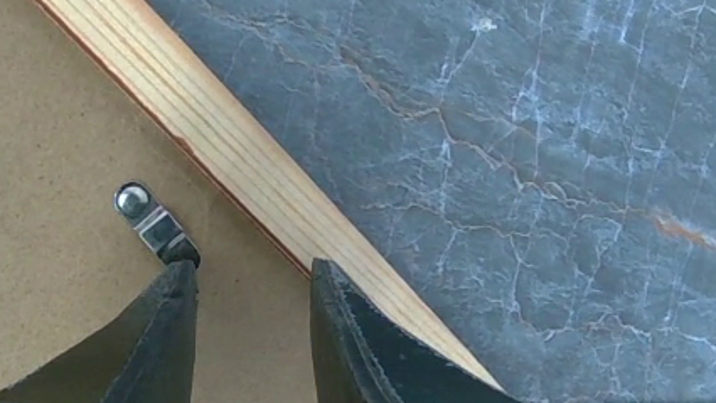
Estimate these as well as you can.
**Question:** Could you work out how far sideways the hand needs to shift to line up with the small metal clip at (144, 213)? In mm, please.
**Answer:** left by 23

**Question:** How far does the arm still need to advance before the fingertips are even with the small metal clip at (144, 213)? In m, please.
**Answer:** 0.012

